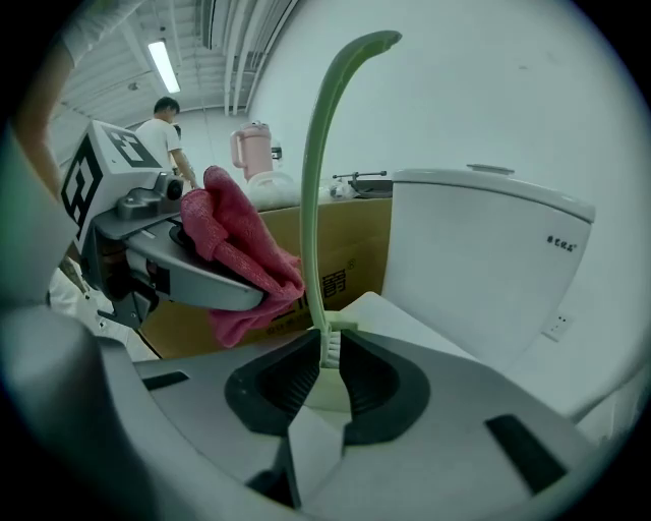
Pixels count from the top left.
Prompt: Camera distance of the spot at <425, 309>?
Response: approximately 29.4cm

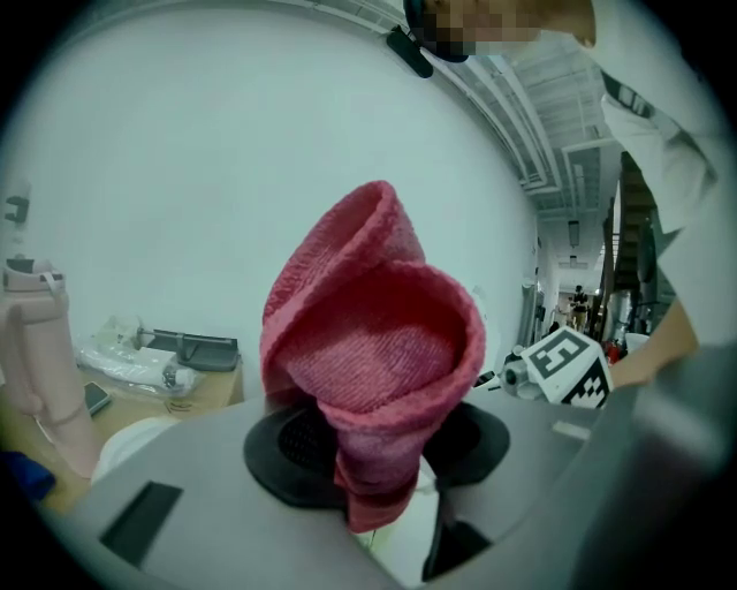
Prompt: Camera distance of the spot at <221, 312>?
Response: approximately 44.3cm

